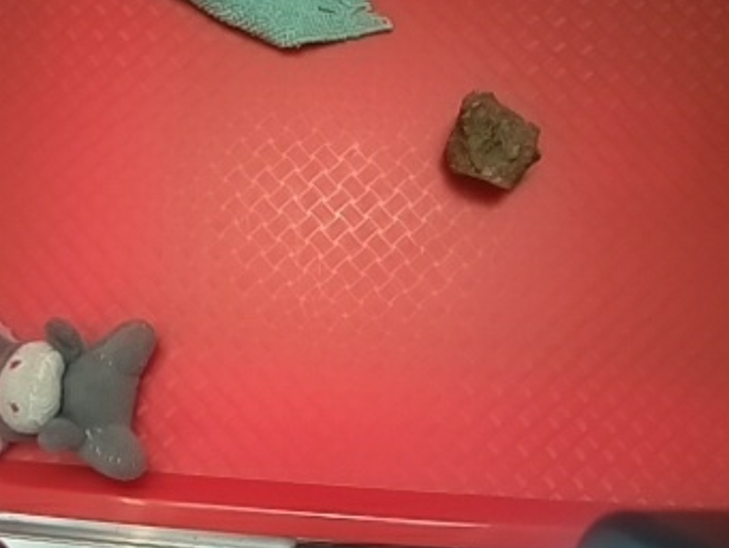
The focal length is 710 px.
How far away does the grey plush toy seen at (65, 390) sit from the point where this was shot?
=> 25.3 cm
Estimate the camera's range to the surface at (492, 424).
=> 28.9 cm
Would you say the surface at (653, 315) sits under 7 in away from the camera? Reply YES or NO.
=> NO
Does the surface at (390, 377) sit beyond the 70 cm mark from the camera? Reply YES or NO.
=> NO
